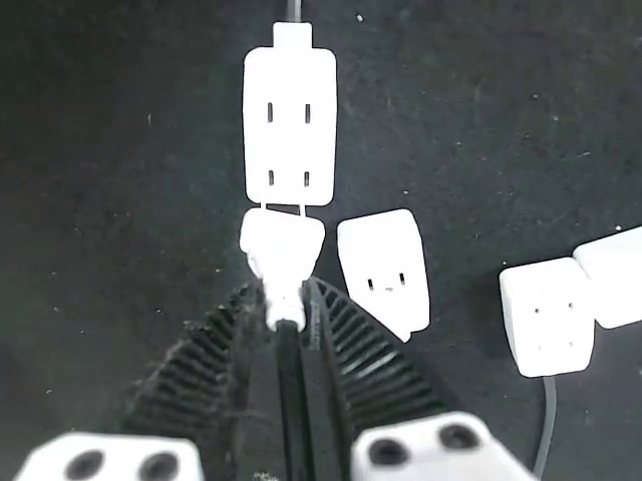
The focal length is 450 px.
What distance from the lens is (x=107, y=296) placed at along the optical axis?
203 mm

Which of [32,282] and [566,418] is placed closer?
[32,282]

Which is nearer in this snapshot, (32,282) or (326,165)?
(326,165)

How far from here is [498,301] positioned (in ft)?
0.647

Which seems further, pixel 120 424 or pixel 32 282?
pixel 32 282

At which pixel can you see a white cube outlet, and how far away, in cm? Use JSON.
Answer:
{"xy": [547, 317], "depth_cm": 17.6}

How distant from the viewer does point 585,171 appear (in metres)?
0.168

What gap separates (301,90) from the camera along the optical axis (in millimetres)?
140

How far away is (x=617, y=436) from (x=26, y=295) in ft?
0.974

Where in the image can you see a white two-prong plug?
[283,244]

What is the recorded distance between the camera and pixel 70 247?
19.2 cm

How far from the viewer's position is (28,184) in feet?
0.588

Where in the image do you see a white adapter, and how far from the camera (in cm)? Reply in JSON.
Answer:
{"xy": [383, 271], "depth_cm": 16.9}

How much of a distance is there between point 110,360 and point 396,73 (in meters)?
0.185

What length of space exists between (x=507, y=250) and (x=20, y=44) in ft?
0.636

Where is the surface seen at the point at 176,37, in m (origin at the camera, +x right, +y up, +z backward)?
(-0.046, 0.066, -0.152)

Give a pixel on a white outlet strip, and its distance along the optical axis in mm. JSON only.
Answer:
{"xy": [291, 109], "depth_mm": 143}

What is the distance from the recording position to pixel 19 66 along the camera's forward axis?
158mm

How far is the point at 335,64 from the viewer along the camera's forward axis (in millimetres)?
154

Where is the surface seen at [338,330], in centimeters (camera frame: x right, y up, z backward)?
(0.5, -2.2, -10.5)

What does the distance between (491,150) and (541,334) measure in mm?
76
